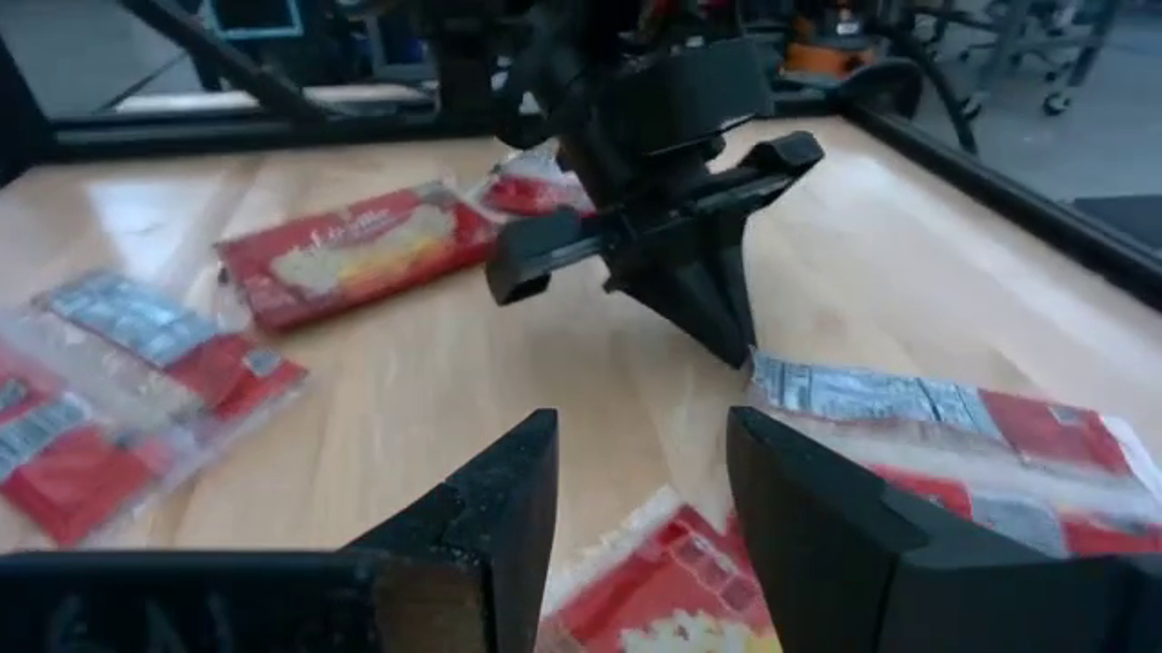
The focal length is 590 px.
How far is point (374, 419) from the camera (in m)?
0.25
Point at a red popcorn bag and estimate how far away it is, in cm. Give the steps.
Position in the image: (345, 256)
Endpoints: (240, 290), (482, 214)
Span in pixels = √((482 - 240)² + (290 - 214)²) = 254 px
Real span ≈ 14.5 cm
Depth = focal length · real span / span in pixels = 590 · 14.5 / 254 = 33.7 cm
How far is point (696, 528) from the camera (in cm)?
20.8
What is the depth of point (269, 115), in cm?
50.0
